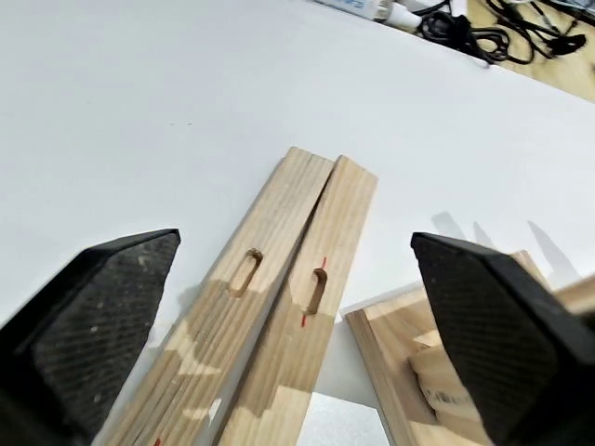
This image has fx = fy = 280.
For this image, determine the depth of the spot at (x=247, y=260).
The camera is 17.2 cm from the spot at (x=247, y=260).
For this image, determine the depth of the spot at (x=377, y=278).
The camera is 20.5 cm from the spot at (x=377, y=278).
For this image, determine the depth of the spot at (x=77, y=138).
The camera is 20.6 cm from the spot at (x=77, y=138).
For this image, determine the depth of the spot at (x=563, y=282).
The camera is 23.7 cm from the spot at (x=563, y=282).
